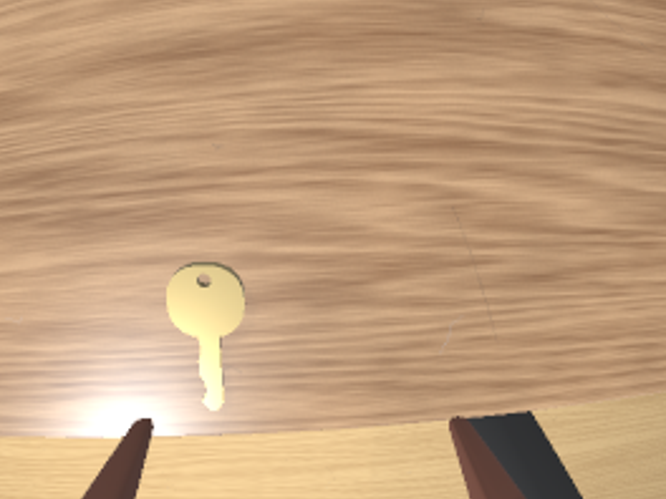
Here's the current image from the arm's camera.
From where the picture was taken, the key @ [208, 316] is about 148 mm away.
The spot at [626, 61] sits 136 mm from the camera.
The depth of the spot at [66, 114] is 131 mm.
